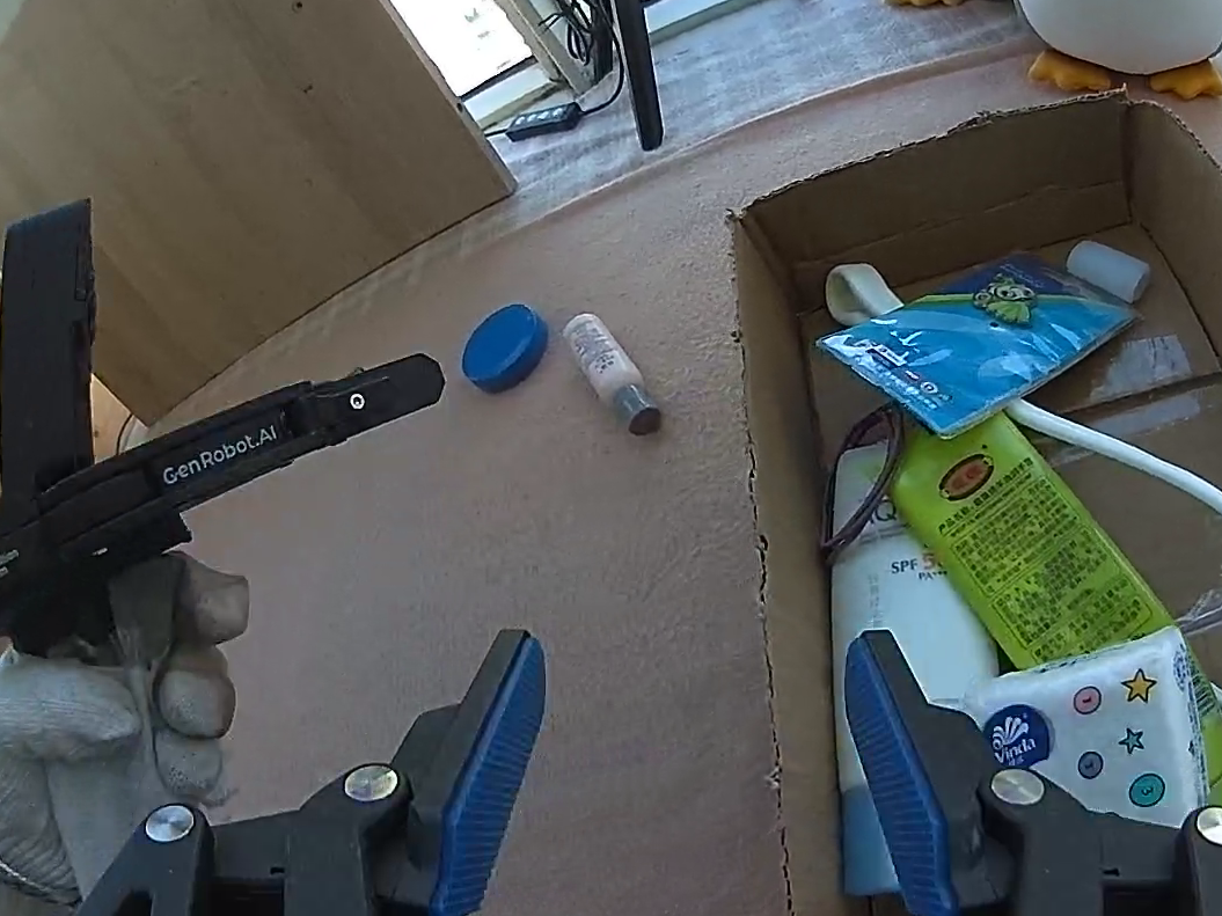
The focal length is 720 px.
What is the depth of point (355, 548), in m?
0.36
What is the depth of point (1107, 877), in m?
0.06
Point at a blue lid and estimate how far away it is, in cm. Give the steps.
Pixel: (504, 351)
Edges: (472, 381), (538, 315)
Span in the image = √((538 - 472)² + (381 - 315)²) = 93 px
Actual span ≈ 4.9 cm
Depth = focal length · actual span / span in the image = 720 · 4.9 / 93 = 37.9 cm
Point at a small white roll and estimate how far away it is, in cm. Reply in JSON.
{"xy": [1103, 266], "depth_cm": 22.2}
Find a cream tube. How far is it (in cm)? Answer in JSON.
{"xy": [601, 356], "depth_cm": 31.6}
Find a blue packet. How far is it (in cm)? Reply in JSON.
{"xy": [993, 335], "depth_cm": 21.7}
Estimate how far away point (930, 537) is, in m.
0.19
